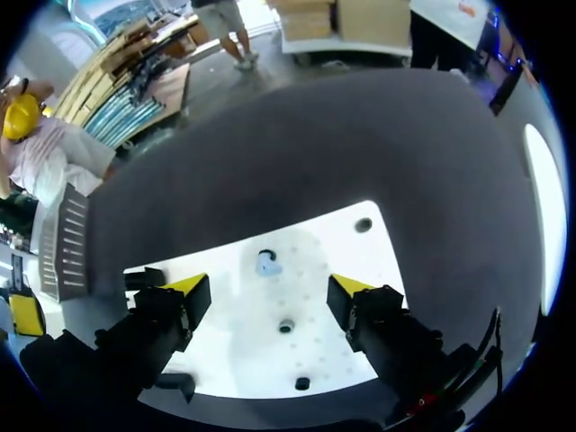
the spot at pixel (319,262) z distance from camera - 14.2 centimeters
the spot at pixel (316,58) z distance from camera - 118.2 centimeters
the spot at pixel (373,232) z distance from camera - 13.9 centimeters
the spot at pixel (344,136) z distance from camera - 17.8 centimeters
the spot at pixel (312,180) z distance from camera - 17.1 centimeters
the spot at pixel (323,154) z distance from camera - 17.6 centimeters
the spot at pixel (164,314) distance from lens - 6.1 centimeters
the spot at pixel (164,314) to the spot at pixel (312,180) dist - 15.3 centimeters
